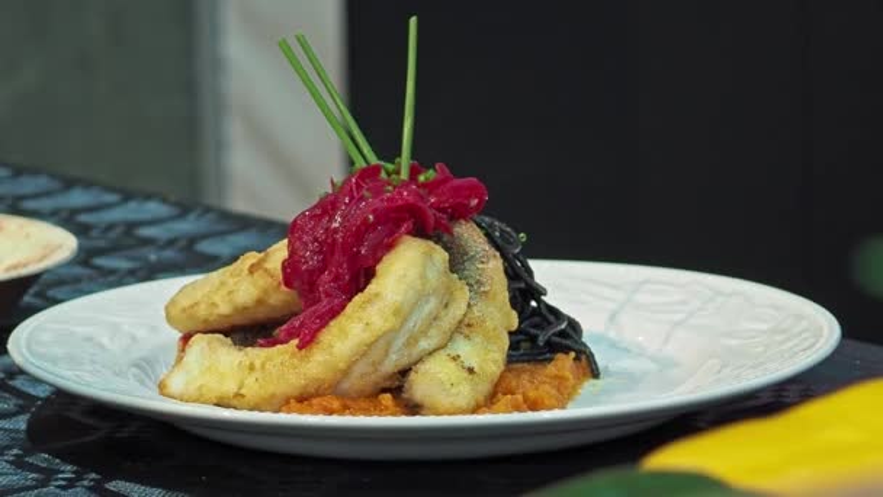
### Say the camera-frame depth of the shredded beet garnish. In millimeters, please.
906 millimeters

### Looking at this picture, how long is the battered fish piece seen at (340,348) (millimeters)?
110 millimeters

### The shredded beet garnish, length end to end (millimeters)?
93 millimeters

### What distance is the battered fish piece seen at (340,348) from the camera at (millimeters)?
858 millimeters

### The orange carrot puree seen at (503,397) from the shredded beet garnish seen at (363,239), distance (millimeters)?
78 millimeters

